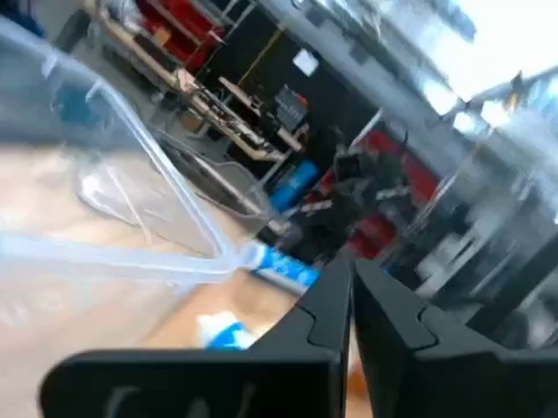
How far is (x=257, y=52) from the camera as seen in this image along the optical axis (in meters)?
4.57

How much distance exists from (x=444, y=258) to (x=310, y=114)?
2.28 meters

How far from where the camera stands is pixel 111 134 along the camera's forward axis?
1.671 feet

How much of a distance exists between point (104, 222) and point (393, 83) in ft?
14.65

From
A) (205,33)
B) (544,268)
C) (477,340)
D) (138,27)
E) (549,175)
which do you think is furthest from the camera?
(205,33)

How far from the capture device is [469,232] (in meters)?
3.91

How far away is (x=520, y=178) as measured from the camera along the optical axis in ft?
12.41

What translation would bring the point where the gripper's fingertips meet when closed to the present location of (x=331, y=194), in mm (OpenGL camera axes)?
(67, 44, -511)

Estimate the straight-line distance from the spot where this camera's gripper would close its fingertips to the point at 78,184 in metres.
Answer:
0.45

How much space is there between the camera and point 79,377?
0.04m

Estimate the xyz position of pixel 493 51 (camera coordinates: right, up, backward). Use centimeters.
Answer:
(224.8, 165.4, -372.2)

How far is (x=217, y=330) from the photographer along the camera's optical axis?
1.299 feet

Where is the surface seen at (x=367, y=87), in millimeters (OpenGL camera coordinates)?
(1064, 1443, -4398)

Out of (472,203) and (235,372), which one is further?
(472,203)

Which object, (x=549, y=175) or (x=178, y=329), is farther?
(x=549, y=175)

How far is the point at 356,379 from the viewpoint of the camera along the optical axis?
1.727ft

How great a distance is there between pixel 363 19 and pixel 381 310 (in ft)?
16.39

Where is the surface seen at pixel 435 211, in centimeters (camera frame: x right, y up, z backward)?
(176.9, -3.4, -409.0)

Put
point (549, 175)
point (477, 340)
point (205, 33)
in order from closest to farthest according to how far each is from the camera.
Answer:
point (477, 340), point (549, 175), point (205, 33)

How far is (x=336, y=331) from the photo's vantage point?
6.4 centimetres

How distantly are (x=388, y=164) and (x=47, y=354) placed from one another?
546 millimetres

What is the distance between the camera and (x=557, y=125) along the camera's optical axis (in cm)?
363.5

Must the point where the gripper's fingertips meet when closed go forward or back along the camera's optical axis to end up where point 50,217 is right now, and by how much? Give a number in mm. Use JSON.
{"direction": "forward", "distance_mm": 282}

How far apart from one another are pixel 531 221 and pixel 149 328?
14.266ft

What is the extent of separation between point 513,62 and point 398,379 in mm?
4452

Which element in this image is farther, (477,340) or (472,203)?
(472,203)

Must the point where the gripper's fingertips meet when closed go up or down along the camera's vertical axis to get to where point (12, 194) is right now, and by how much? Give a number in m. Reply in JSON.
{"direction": "up", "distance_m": 0.033}
